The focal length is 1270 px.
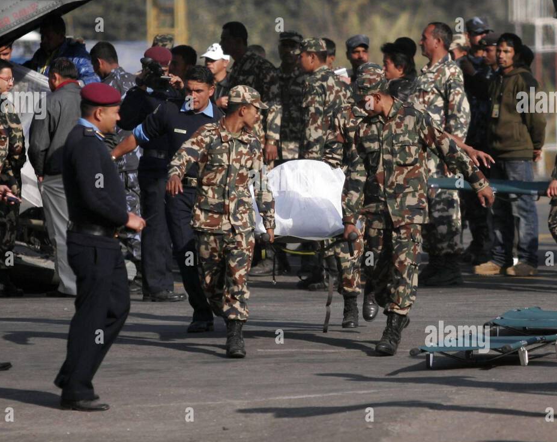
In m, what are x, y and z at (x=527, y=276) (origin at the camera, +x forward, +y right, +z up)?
(13.97, 2.74, -0.61)

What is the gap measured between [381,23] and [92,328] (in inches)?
1587

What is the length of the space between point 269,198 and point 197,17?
123ft

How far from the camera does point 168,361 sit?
9644 mm

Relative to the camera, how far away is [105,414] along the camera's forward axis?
778 centimetres

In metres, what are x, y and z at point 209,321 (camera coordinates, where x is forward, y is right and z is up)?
(10.89, -0.59, -0.86)

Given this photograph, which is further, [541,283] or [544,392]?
[541,283]

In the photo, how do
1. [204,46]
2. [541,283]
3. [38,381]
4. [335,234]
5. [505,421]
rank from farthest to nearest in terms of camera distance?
[204,46], [541,283], [335,234], [38,381], [505,421]

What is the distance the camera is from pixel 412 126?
977 cm

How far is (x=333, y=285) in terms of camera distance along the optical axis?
1230 cm

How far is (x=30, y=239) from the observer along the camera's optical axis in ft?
45.6

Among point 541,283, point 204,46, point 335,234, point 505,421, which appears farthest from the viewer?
point 204,46

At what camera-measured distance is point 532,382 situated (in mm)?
8297

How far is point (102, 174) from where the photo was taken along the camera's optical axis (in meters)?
7.86

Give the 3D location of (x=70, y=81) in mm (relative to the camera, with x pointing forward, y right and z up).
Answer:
(12350, -2018, 1351)

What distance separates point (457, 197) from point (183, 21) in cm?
3272

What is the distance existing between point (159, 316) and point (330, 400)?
4.14 metres

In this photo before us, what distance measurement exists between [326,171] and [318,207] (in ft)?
1.63

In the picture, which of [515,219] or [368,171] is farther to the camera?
[515,219]

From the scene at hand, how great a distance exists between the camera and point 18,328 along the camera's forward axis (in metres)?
11.1

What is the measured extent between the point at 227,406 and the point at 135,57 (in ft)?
85.7

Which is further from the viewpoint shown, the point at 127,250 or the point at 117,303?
the point at 127,250

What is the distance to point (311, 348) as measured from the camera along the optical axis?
33.0 feet
